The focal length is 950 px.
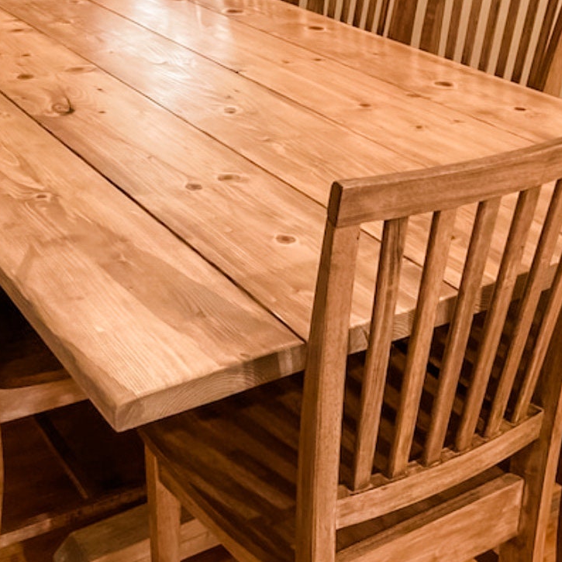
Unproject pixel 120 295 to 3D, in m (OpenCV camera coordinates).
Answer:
(-0.19, 0.02, 1.11)

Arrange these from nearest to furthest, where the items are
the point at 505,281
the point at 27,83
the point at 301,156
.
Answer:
the point at 505,281
the point at 301,156
the point at 27,83

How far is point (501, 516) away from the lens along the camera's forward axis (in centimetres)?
125

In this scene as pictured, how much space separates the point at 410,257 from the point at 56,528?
86 cm

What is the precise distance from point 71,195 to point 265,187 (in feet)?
0.92

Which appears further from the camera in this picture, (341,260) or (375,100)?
(375,100)

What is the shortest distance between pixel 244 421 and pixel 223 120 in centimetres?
57

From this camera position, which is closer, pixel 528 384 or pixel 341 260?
pixel 341 260

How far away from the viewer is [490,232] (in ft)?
3.06

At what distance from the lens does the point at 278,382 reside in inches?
55.2

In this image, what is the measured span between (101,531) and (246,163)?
2.18 feet

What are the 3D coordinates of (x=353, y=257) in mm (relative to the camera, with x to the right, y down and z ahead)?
(66, -21, 857)

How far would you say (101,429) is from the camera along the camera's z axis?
6.74 feet

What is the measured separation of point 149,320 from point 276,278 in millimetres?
172

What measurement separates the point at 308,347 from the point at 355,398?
0.40 meters

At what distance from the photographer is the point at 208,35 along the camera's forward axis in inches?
82.9

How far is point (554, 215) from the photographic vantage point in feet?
3.17

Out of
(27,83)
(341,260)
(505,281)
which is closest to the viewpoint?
(341,260)

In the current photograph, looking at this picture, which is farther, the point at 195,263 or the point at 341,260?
the point at 195,263

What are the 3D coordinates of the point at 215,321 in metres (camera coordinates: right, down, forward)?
(-0.07, 0.04, 1.07)

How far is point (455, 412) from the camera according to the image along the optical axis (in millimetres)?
1265

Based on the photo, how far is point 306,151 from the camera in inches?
59.9

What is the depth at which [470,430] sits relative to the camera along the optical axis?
1.13m
